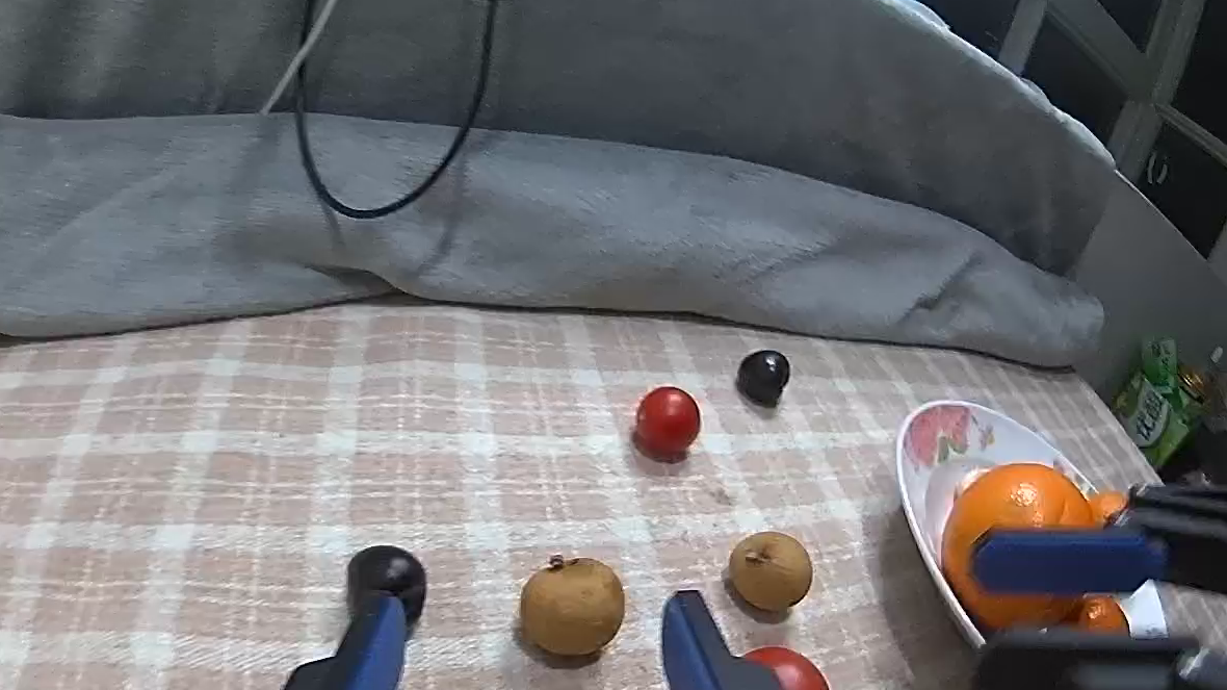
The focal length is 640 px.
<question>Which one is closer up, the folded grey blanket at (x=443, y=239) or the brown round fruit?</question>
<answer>brown round fruit</answer>
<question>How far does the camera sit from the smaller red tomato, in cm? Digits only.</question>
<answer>22.9</answer>
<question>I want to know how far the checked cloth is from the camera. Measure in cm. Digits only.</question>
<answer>17.4</answer>
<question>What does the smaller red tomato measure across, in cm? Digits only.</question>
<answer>2.5</answer>
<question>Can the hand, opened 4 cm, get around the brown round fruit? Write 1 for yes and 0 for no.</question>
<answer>1</answer>
